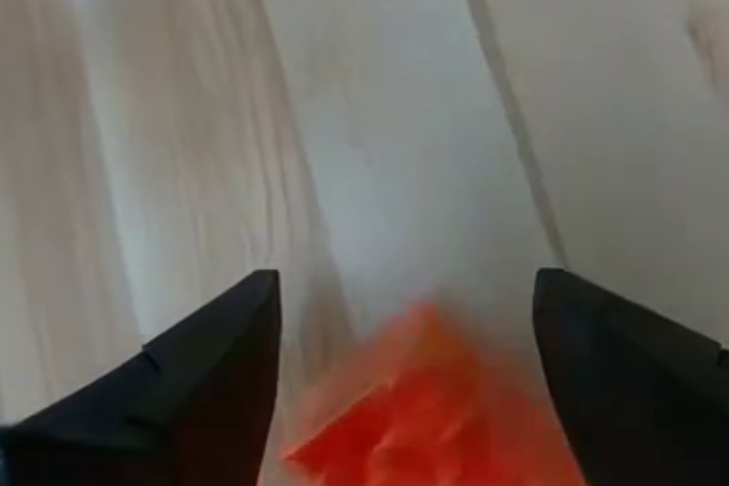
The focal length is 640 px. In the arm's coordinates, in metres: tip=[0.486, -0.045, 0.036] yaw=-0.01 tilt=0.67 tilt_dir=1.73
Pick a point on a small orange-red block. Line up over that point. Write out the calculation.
Small orange-red block: pixel (431, 441)
Where the gripper would land: (411, 315)
Offset right in the picture: about 0.003 m
Offset up in the picture: about -0.025 m
Picture right, in the arm's axes = (cos(yaw), sin(yaw)) = (cos(-0.01), sin(-0.01)) = (1.000, -0.010)
Picture up, in the arm's axes = (-sin(yaw), cos(yaw)) = (0.010, 1.000)
Move = offset right * picture right + offset up * picture up = 0.003 * (1.000, -0.010) + (-0.025) * (0.010, 1.000) = (0.003, -0.025) m
New position = tip + move = (0.486, -0.045) + (0.003, -0.025) = (0.489, -0.070) m
Length of the move = sqrt(0.003^2 + (-0.025)^2) = 0.025 m
Lined up already (within 0.02 m)? 0.025 >= 0.02, so no
